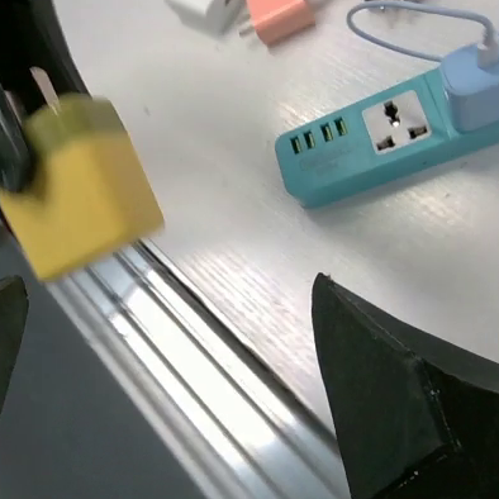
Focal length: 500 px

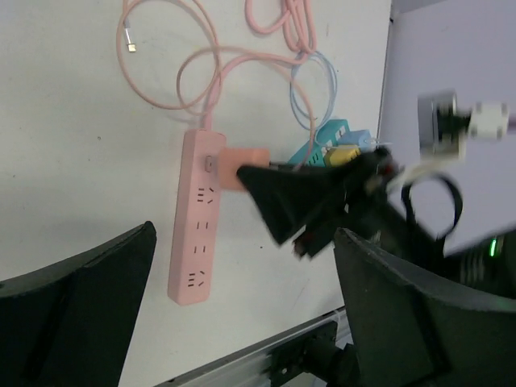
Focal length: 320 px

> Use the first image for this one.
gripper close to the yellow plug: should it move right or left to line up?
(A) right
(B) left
B
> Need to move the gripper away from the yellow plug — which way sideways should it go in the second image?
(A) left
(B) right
A
